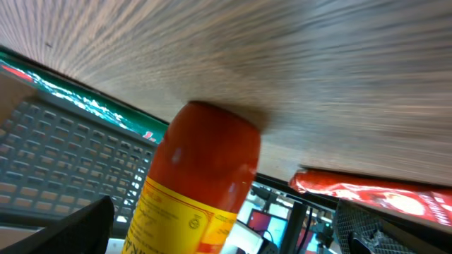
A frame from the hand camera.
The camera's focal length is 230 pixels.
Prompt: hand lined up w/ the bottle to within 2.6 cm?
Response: yes

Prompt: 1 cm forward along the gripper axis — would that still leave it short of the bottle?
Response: yes

